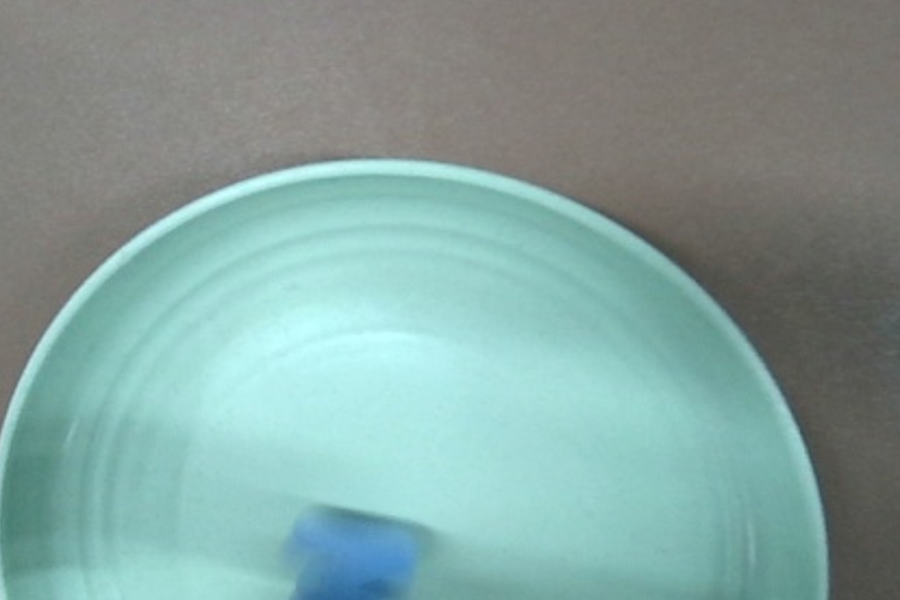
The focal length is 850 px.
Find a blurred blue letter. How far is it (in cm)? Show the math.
Location: (357, 592)
Edges: (290, 595), (410, 599)
Size in pixels = √((410 - 290)² + (599 - 595)²) = 120 px
Real size ≈ 3.2 cm
Depth = focal length · real size / size in pixels = 850 · 3.2 / 120 = 22.7 cm
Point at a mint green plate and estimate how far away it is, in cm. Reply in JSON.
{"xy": [583, 381], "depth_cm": 19.9}
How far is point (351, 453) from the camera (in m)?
0.215
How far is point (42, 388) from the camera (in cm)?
20.4
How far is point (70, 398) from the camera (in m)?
0.209
